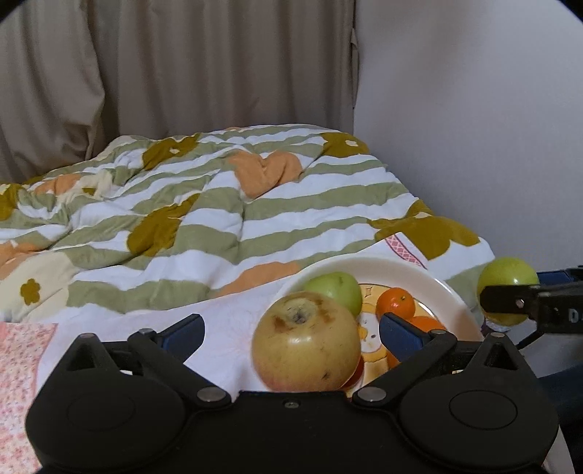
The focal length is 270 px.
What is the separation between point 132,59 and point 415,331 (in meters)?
1.251

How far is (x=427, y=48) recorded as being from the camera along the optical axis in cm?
60.0

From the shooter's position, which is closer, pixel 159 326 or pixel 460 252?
pixel 159 326

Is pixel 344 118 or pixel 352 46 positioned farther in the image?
pixel 344 118

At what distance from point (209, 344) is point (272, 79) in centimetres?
119.9

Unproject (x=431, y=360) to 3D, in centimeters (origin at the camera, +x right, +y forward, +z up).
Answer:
(4.5, 7.6, -3.4)

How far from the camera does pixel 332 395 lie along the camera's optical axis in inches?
2.45

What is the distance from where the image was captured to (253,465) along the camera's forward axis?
0.132 feet

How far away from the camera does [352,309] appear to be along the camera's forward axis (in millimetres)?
215

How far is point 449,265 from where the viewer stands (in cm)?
43.3

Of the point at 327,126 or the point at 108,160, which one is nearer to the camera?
the point at 108,160

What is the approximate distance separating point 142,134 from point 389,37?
1.122 metres

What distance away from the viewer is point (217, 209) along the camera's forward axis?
0.599 metres

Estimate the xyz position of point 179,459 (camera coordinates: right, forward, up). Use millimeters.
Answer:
(-22, 39, -40)

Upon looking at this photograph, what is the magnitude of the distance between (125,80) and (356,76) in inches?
39.49

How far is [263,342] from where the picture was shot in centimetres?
15.2

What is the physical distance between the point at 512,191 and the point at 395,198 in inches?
13.33

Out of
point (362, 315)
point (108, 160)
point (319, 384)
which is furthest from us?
point (108, 160)

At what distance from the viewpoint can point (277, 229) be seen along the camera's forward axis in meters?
0.630

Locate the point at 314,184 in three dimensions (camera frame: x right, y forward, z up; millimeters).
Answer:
(61, 742, 195)

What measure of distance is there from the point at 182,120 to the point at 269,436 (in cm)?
131.2

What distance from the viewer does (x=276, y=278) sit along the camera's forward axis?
0.476 metres

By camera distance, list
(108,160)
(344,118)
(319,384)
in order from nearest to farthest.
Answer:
(319,384), (108,160), (344,118)
